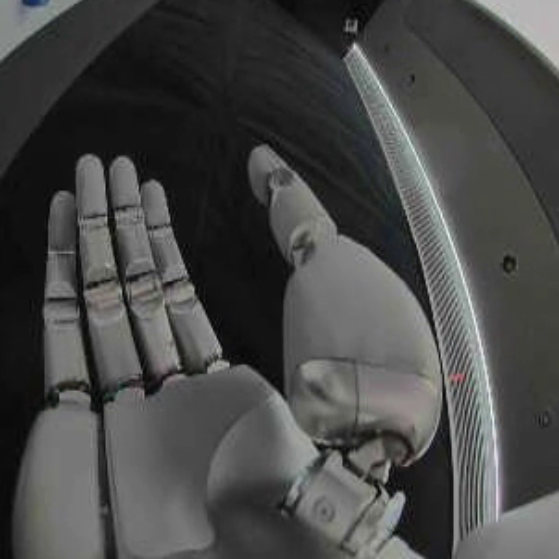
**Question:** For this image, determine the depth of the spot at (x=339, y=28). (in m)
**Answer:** 2.51

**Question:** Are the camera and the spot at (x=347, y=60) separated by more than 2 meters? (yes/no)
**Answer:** yes

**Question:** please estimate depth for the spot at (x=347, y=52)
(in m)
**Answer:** 2.78

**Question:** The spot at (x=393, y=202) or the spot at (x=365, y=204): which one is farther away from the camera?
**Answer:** spot at (x=393, y=202)

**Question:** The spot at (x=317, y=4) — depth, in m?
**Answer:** 2.27

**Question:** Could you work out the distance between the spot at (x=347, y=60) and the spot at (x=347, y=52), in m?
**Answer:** 0.08

